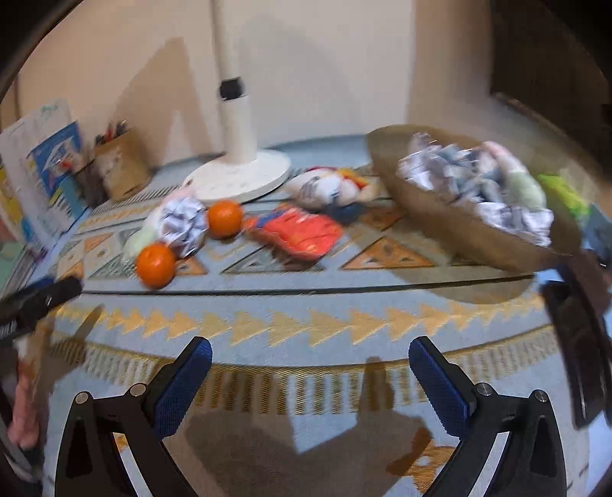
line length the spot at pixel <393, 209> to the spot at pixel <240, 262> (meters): 0.168
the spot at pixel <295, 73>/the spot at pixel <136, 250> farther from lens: spot at pixel <295, 73>
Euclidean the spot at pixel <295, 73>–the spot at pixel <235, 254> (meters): 0.294
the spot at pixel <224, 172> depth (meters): 0.291
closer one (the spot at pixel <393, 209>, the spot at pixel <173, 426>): spot at pixel <173, 426>
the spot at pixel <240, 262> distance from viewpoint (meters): 0.198
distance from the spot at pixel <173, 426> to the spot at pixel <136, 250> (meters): 0.179
